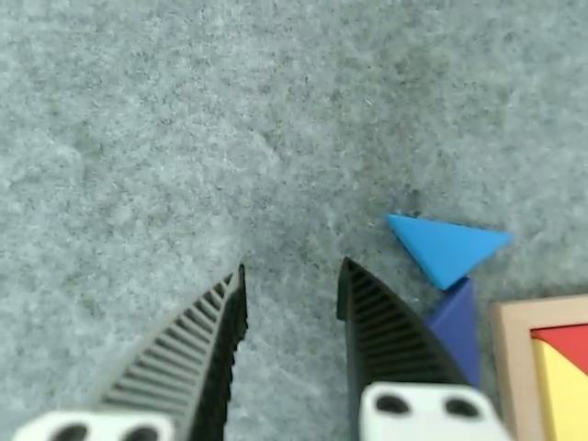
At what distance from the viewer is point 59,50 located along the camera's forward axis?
0.543 ft

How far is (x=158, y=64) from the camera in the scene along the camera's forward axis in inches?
6.58

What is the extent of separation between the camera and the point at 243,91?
16.8 cm

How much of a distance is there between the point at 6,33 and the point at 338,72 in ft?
0.440

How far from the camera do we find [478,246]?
154mm

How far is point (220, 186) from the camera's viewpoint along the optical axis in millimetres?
161

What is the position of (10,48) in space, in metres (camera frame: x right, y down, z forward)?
(-0.112, -0.069, 0.164)

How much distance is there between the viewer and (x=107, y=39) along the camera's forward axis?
16.7 cm

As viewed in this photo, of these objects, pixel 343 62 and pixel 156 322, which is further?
pixel 343 62

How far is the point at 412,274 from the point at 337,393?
53mm

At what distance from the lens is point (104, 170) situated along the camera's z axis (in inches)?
6.26

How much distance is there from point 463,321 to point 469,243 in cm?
2.8

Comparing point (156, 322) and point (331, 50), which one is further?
point (331, 50)

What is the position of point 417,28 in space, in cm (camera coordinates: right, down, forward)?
(5.3, -8.2, 17.6)

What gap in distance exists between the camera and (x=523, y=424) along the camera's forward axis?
15.2cm
